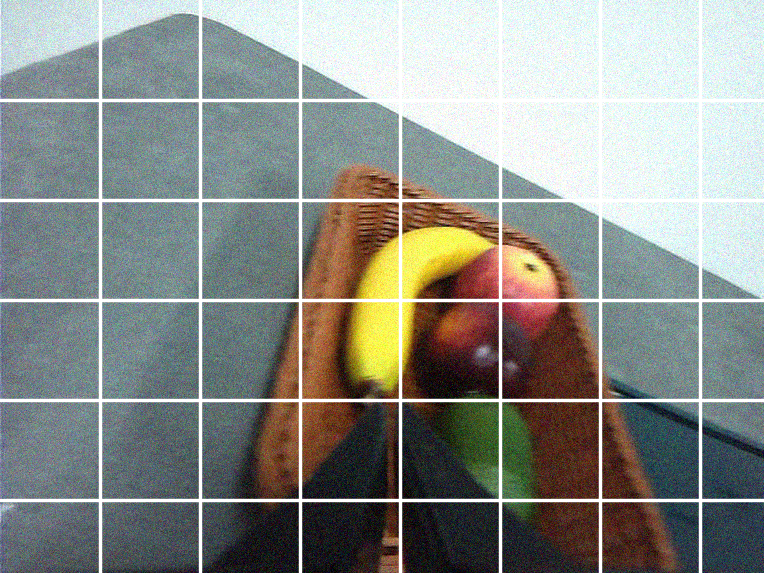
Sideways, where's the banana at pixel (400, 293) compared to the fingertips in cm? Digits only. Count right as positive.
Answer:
+0.5
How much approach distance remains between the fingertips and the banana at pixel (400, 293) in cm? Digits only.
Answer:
19.4
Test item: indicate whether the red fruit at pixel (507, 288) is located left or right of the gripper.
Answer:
right
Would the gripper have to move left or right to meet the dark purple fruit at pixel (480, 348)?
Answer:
right
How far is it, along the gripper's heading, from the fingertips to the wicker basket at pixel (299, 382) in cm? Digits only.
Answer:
9.4
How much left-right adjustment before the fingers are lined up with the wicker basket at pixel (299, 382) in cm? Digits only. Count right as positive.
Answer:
-3.9
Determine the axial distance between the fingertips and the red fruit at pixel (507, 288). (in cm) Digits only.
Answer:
21.9
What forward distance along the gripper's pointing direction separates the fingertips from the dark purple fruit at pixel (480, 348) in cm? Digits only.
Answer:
16.5
